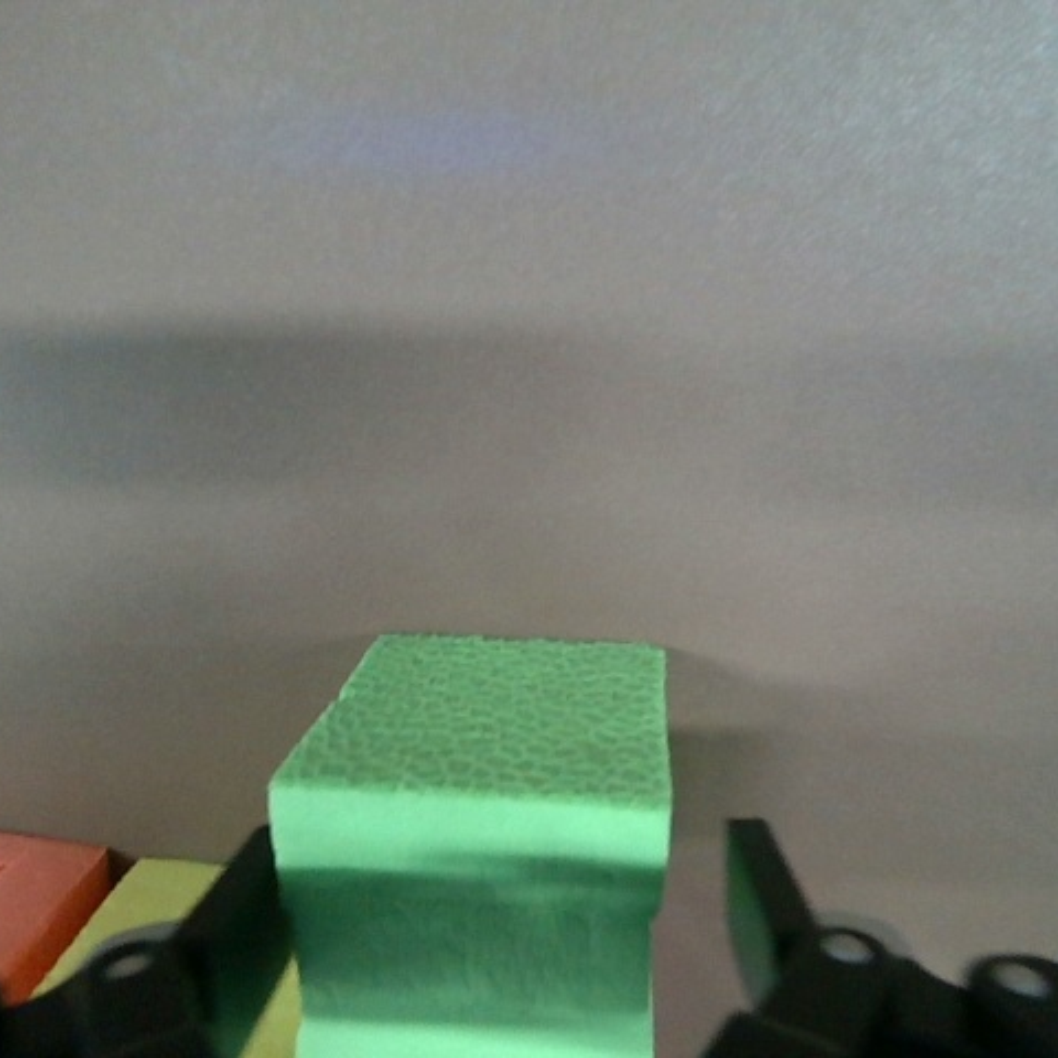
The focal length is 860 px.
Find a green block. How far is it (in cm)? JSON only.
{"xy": [470, 814], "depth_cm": 12.1}
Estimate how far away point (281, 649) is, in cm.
18.5
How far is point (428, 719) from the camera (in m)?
0.143
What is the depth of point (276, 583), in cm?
18.0
